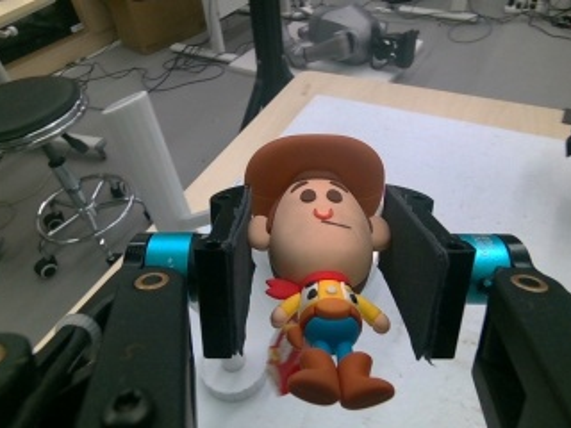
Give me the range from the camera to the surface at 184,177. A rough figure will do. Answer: About 1.5 m.
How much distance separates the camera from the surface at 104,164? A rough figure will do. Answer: About 1.6 m.
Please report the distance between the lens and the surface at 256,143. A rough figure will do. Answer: About 0.6 m.
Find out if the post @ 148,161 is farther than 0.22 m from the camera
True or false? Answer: False.
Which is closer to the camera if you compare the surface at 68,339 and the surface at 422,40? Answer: The surface at 68,339.
